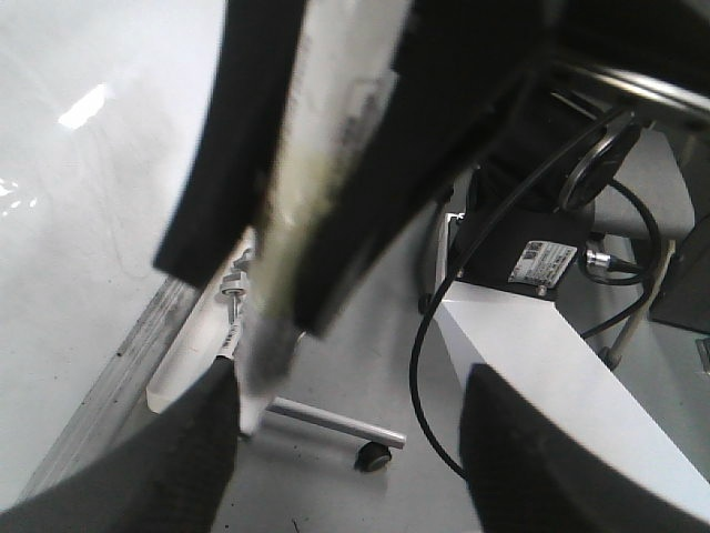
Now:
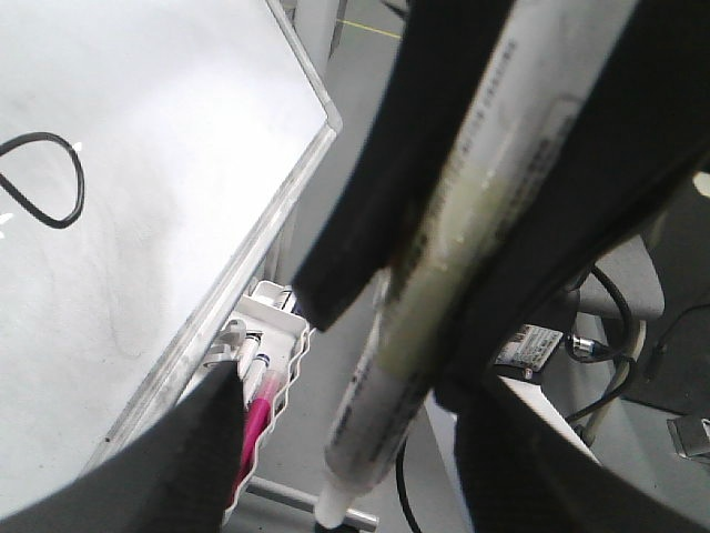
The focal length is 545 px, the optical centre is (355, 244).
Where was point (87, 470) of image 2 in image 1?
[101, 381]
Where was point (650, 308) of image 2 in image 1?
[680, 226]
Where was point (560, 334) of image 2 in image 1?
[574, 250]
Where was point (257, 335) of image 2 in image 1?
hidden
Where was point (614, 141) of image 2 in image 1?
moved
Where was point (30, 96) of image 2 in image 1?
[13, 17]
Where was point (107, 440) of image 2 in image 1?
[118, 354]
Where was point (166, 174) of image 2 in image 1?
[162, 98]
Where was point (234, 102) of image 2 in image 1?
hidden
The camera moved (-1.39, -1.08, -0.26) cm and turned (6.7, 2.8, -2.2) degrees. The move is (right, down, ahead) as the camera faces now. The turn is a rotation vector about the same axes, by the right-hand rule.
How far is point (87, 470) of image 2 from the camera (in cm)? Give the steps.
In image 1: (101, 381)
Lens distortion: small
With the camera's turn undone = (101, 381) rotated by (-6.7, -2.8, 2.2) degrees = (51, 444)
Parallax in x = 51 - 87 = -36 px
Pixels from centre = 51 - 355 = -304 px
Depth = (focal length * move right - pixels from centre * move ahead) / parallax = (545 * (-1.39) - (-304) * (-0.26)) / (-36) = (-757.55 - 79.04) / (-36) = -836.59 / (-36) = 23.2 cm
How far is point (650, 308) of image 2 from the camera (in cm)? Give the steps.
In image 1: (680, 226)
Lens distortion: small
With the camera's turn undone = (680, 226) rotated by (-6.7, -2.8, 2.2) degrees = (645, 301)
Parallax in y = 301 - 308 = -7 px, too small to triangulate
Depth by eye: about 117.7 cm
